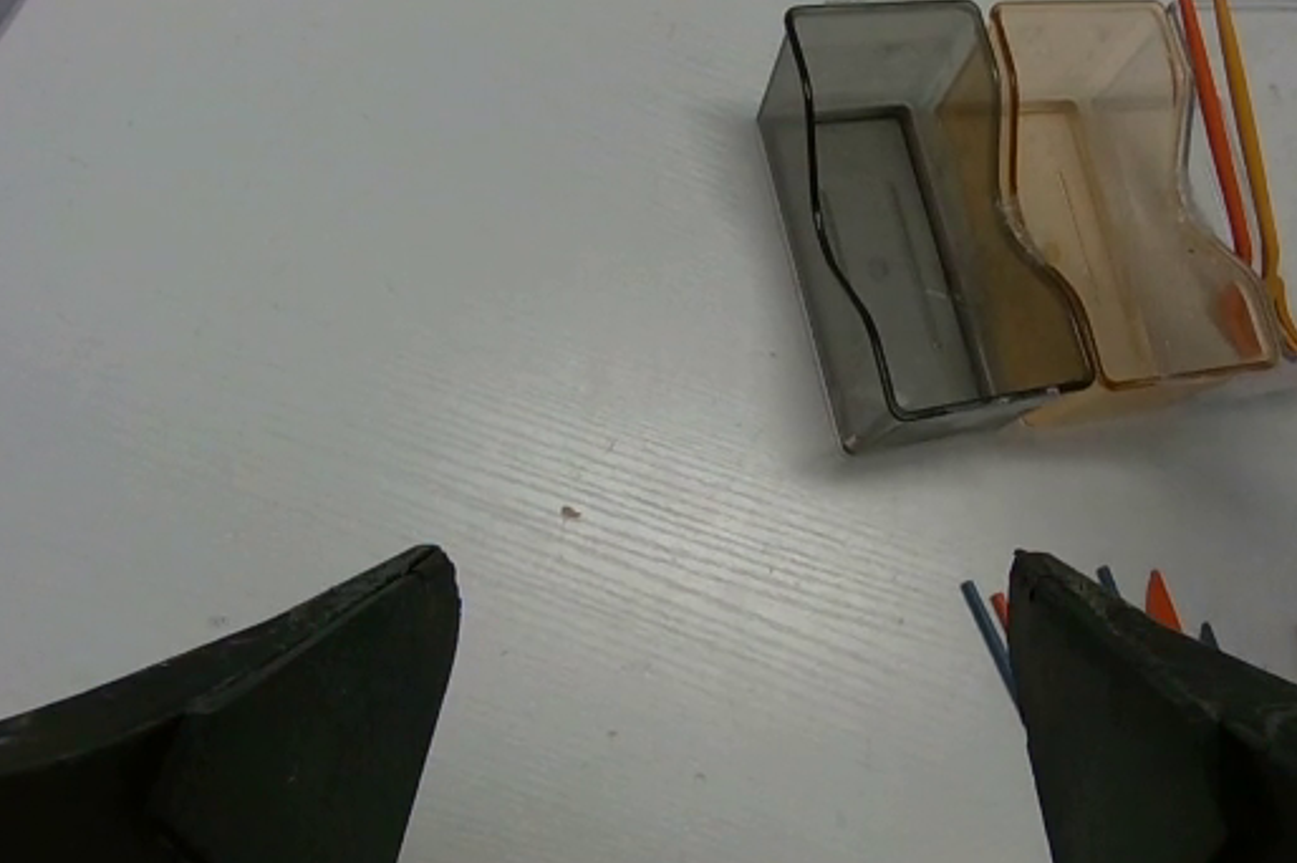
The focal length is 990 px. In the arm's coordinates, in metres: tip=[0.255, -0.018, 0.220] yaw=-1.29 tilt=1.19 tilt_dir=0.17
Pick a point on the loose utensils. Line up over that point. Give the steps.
Loose utensils: pixel (985, 616)
Where the gripper would land: (590, 676)
Offset right in the picture ≈ 0.151 m
Offset up in the picture ≈ 0.026 m
Picture right, in the arm's axes = (cos(yaw), sin(yaw)) = (cos(-1.29), sin(-1.29)) = (0.277, -0.961)
Picture up, in the arm's axes = (-sin(yaw), cos(yaw)) = (0.961, 0.277)
Move = offset right × picture right + offset up × picture up = 0.151 × (0.277, -0.961) + 0.026 × (0.961, 0.277) = (0.067, -0.138) m
New position = tip + move = (0.255, -0.018) + (0.067, -0.138) = (0.322, -0.156) m
Distance to move = √(0.067² + (-0.138)²) = 0.153 m
Lined up before the move (within 0.02 m)? 0.153 ≥ 0.02, so no
